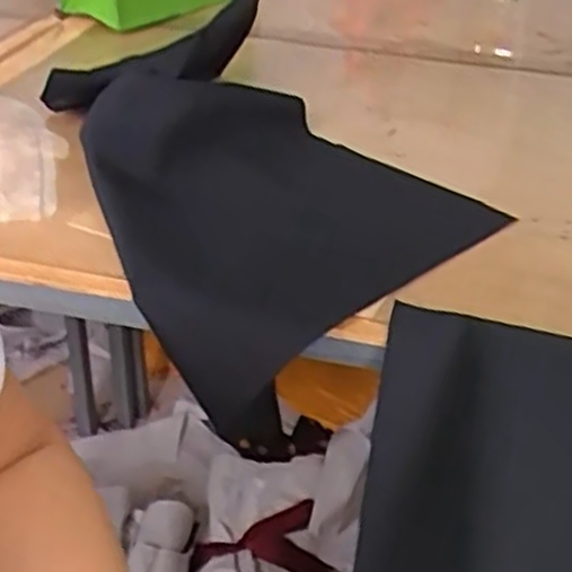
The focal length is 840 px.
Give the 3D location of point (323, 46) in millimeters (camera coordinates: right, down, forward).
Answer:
(44, -281, 1003)

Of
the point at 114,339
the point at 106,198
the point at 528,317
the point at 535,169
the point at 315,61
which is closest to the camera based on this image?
the point at 528,317

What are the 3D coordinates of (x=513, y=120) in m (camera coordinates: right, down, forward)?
(0.260, -0.189, 0.968)

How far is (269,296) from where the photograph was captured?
23.10 inches

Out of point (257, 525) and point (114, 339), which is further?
point (114, 339)

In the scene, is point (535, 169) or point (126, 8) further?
point (126, 8)

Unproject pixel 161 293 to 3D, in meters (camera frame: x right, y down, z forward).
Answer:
(-0.085, 0.005, 0.574)

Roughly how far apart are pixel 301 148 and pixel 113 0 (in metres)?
0.409

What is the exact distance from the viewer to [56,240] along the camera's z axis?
639 millimetres

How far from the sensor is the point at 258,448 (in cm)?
143.2

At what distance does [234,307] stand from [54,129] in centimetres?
34.1

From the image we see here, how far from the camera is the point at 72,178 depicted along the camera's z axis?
2.327 feet

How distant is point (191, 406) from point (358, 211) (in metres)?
0.863

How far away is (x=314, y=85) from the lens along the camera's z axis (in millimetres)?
988

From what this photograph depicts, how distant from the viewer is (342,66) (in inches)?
39.04

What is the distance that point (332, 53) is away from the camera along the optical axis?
3.254ft

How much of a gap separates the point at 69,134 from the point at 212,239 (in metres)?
0.236

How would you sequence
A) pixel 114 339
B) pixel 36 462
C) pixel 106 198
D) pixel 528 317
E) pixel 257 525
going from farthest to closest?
pixel 114 339 > pixel 257 525 > pixel 106 198 > pixel 528 317 > pixel 36 462

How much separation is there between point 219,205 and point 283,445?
82.7 centimetres

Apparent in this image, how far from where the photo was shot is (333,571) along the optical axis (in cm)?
113.0

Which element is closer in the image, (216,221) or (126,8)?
(216,221)

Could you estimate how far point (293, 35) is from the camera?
1.043 m

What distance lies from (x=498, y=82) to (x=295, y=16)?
26.8cm
